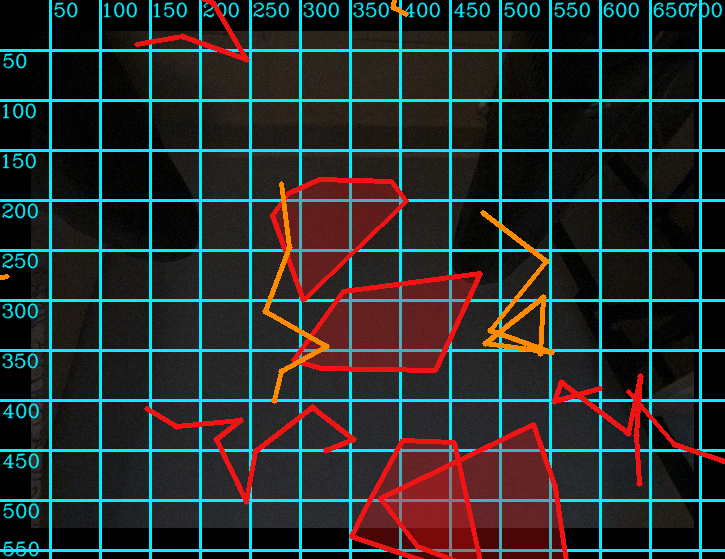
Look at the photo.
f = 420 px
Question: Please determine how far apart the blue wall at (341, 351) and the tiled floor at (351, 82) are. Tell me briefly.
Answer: About 55.8 centimetres apart.

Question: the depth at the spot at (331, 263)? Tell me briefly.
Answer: That's 68.3 centimetres.

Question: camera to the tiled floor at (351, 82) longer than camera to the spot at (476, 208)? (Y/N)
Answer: Y

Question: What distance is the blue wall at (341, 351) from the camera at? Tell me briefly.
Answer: Looks like 58.5 centimetres.

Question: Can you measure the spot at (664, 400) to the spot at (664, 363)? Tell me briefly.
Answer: They're about 10.2 centimetres apart.

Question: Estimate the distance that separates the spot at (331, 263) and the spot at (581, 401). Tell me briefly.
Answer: Roughly 41.5 centimetres.

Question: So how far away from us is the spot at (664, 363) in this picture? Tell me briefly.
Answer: Maybe 55.3 centimetres.

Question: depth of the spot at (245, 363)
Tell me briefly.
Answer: Estimated at 55.9 centimetres.

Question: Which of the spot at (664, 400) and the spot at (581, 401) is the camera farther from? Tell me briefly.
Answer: The spot at (581, 401) is further away.

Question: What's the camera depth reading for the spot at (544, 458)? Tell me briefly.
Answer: 52.1 centimetres from the camera.

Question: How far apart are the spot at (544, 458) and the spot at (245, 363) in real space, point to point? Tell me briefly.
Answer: The distance is about 39.9 centimetres.

